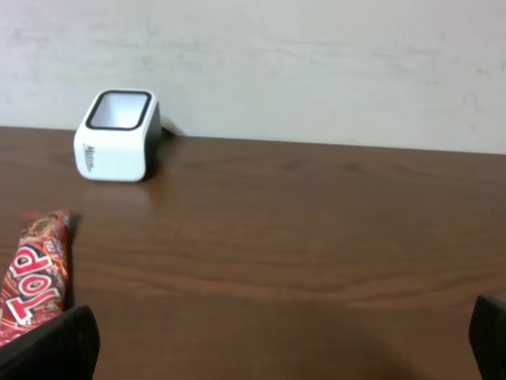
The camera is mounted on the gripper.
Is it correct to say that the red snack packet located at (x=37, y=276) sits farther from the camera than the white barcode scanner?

No.

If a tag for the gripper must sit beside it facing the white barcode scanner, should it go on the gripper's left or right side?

Left.

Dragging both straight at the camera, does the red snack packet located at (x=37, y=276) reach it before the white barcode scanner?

Yes.

